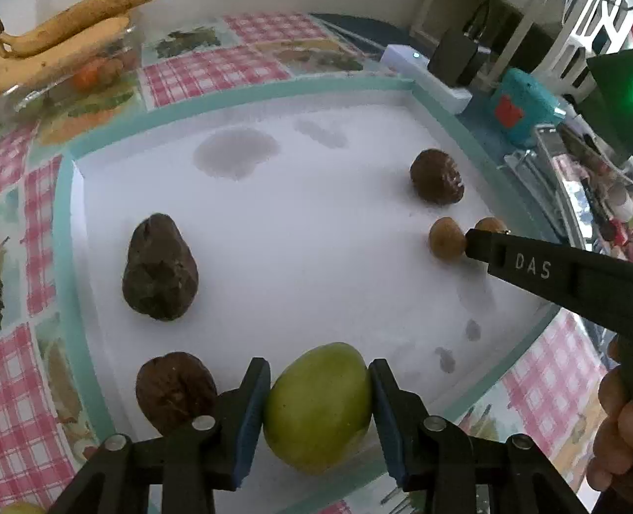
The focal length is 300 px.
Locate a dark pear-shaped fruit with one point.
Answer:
[160,275]

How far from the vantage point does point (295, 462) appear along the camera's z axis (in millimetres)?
87

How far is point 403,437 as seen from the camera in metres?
0.068

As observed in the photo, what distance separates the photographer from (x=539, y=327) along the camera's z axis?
164 millimetres

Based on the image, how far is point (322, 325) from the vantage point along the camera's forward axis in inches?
5.85

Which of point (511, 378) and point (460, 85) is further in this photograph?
point (460, 85)

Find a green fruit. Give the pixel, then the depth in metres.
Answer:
[317,415], 0.087 metres

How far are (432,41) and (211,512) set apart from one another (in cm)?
65.3

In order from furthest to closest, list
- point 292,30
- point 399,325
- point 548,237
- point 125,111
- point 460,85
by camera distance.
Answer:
1. point 292,30
2. point 460,85
3. point 548,237
4. point 125,111
5. point 399,325

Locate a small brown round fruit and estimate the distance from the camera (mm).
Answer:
[446, 238], 170 mm

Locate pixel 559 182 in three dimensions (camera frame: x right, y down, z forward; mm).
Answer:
(244, -83, 226)

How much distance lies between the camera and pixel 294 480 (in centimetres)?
11.1

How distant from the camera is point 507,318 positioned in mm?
177

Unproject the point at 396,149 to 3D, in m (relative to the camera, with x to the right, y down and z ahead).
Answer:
(0.063, -0.086, 0.223)

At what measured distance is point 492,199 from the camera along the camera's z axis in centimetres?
21.7

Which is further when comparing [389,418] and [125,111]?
[125,111]

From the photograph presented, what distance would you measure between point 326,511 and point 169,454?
97 mm

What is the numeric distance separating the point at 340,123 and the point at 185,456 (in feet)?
0.763

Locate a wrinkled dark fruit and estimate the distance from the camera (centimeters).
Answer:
(435, 176), 18.4 centimeters

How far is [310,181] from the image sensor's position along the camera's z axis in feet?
0.619

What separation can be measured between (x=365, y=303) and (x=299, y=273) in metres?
0.039

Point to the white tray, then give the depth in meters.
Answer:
(79, 215), 0.141 meters
